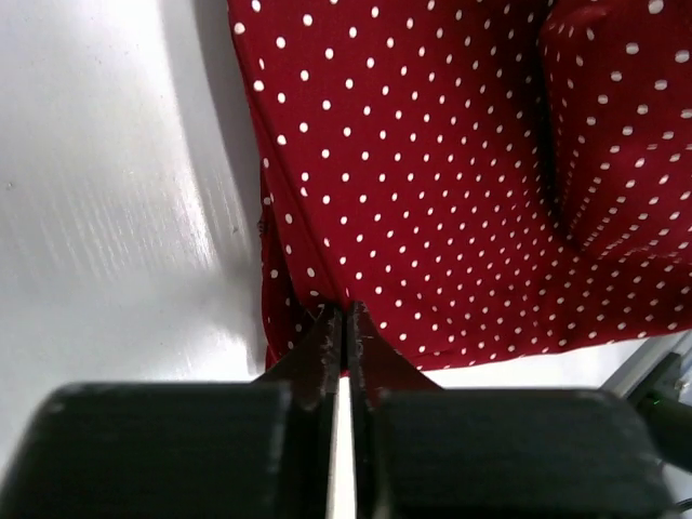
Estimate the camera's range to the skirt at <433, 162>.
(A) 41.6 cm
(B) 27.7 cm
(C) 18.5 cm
(C)
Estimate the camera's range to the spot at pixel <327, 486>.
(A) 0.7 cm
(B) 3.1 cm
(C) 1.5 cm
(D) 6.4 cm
(D)
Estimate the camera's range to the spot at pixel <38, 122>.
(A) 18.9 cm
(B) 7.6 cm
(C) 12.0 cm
(C)
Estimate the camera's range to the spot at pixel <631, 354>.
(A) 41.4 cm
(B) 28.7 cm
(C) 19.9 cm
(A)
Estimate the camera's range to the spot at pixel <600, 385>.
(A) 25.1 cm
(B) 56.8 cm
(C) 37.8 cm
(C)
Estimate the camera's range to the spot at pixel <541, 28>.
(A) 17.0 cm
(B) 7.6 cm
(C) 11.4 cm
(A)
